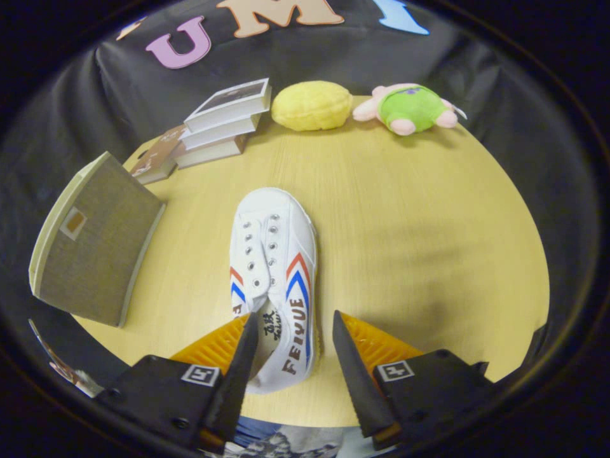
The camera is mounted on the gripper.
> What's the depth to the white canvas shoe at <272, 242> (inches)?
about 8 in
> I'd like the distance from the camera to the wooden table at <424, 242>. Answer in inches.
about 9 in
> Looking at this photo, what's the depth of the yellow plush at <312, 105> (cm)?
about 32 cm
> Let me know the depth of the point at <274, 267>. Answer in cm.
about 19 cm
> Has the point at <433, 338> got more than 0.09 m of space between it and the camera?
yes
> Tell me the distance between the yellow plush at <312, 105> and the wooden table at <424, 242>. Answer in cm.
about 32 cm
